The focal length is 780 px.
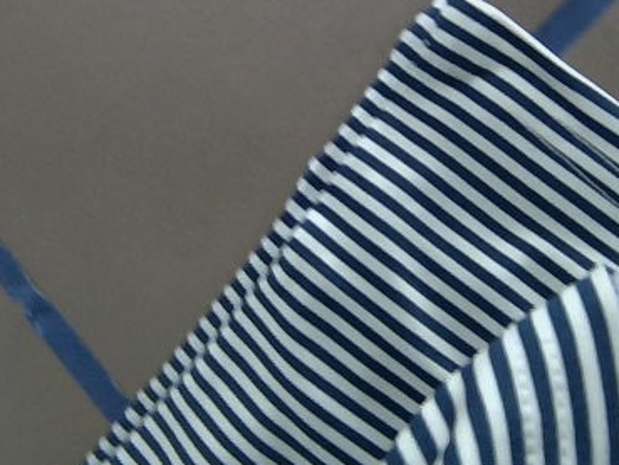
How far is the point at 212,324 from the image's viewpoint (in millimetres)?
232

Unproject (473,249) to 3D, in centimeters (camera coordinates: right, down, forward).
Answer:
(4.4, 0.4, 21.0)

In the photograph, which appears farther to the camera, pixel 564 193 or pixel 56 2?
pixel 56 2

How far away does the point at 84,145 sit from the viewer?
24.5cm

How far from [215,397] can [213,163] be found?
6.8 centimetres

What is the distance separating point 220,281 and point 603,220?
0.108m

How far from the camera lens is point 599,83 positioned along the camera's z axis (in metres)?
0.205

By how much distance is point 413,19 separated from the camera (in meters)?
0.218

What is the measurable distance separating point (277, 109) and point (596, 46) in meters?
0.090

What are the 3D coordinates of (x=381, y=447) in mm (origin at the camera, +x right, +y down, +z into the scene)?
(20, 58, 217)

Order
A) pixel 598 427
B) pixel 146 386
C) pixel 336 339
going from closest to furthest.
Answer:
pixel 598 427 < pixel 336 339 < pixel 146 386

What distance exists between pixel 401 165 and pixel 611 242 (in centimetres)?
5.8

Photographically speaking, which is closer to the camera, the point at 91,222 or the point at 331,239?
the point at 331,239

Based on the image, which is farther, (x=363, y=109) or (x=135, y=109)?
(x=135, y=109)

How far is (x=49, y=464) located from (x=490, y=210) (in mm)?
155

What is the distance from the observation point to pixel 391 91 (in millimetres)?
218

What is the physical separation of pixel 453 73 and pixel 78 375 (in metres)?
0.146

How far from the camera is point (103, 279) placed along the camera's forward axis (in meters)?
0.242

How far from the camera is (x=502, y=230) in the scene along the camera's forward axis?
0.209 meters

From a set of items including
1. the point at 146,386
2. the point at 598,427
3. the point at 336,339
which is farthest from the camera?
the point at 146,386

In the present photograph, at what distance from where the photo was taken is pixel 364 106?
0.720ft

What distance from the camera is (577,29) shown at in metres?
0.207

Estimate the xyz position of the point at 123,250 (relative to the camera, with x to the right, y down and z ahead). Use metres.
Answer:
(-0.058, 0.006, 0.241)
